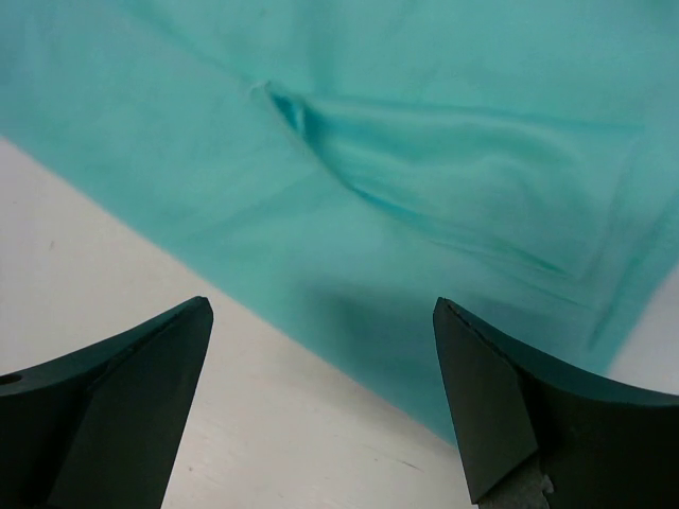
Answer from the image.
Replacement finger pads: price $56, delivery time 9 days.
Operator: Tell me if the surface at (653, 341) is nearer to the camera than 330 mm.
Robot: Yes
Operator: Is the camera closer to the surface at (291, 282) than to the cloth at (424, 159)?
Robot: No
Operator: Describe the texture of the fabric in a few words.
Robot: Smooth, with folds and creases
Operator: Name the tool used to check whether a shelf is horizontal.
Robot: A spirit level
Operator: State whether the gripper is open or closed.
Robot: The gripper is open.
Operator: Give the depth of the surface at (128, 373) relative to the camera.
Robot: About 91 mm
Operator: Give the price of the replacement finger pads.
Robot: $56
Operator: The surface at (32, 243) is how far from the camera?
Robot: About 326 mm
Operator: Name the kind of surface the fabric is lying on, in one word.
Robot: Table
